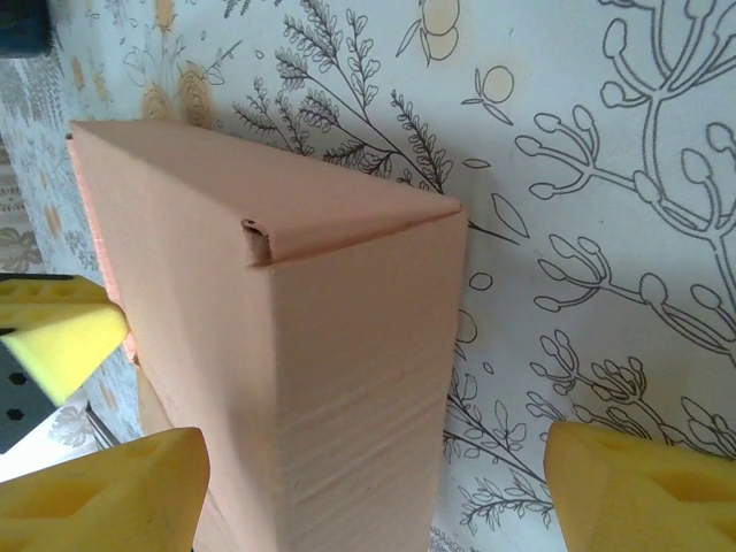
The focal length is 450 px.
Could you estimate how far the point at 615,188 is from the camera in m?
0.08

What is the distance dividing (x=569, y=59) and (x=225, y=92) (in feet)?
0.40

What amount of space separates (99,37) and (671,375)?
11.18 inches

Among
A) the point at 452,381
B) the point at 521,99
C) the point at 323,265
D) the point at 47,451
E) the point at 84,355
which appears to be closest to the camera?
the point at 323,265

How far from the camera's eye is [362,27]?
107 mm

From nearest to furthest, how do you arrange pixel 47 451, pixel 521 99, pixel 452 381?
pixel 521 99 < pixel 452 381 < pixel 47 451

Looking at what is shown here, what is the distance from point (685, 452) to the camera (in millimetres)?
74

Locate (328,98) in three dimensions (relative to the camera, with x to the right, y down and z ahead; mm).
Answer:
(-12, -48, 122)

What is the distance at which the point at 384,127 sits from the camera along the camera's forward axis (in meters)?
0.11

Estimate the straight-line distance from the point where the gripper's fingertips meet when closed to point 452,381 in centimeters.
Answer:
3.3

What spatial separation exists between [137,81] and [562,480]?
23.4cm

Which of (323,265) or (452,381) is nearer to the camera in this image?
(323,265)

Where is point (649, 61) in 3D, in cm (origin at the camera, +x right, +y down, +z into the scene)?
(4.3, -3.3, 6.9)

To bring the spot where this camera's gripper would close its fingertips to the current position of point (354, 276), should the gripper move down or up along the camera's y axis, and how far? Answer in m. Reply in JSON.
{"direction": "up", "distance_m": 0.035}

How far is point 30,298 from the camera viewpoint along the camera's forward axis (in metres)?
0.19

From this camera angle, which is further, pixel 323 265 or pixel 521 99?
pixel 521 99

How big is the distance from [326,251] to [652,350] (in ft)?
0.20

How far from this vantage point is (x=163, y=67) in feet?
0.61

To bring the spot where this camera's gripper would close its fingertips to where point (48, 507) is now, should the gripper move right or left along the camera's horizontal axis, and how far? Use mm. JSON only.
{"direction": "left", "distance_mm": 52}

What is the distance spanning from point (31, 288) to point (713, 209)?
24.1cm

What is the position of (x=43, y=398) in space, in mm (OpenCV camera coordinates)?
(-130, 49, 176)

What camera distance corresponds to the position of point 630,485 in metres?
0.07

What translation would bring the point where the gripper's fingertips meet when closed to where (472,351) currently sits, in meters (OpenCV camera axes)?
(0.023, -0.017, 0.017)

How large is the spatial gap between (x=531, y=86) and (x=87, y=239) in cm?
39.5

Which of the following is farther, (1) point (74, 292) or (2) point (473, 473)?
(1) point (74, 292)

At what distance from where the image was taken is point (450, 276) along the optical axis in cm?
8.9

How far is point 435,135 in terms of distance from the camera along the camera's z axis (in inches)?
3.97
